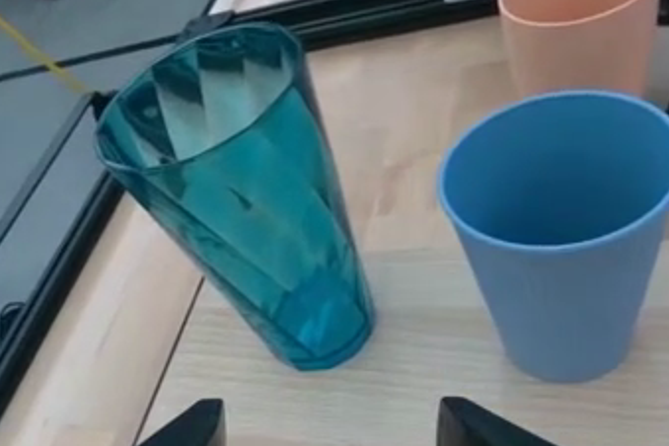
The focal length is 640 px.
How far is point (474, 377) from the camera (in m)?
0.31
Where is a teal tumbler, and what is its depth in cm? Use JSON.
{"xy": [245, 145], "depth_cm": 22.3}
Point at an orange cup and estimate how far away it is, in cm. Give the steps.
Location: (575, 56)
Endpoints: (504, 27), (656, 27)
Size in pixels = 656 - 504 = 152 px
Real size ~ 7.4 cm
Distance = focal length * real size / size in pixels = 640 * 7.4 / 152 = 31.2 cm
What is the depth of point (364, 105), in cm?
54.8
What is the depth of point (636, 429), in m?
0.26
